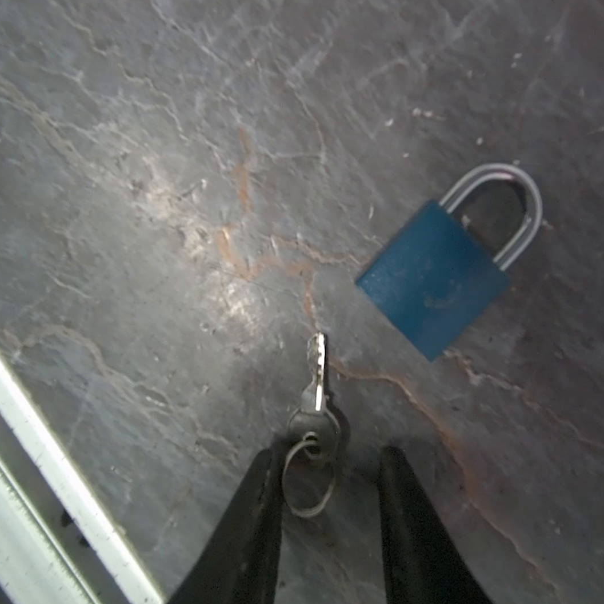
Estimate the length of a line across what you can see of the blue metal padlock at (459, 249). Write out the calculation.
Actual span ≈ 2.5 cm
Edge pixels: (420, 209), (501, 291)
Span in the image = √((501 − 420)² + (291 − 209)²) = 115 px
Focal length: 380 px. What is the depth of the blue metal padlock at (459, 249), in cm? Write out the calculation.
Distance from the camera = focal length × actual span ÷ span in the image = 380 × 2.5 ÷ 115 = 8.3 cm
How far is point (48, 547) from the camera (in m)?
0.11
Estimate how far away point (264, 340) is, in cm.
9.6
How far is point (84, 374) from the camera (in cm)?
9.9
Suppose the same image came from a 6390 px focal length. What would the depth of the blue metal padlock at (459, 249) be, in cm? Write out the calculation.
Distance from the camera = focal length × actual span ÷ span in the image = 6390 × 2.5 ÷ 115 = 138.9 cm
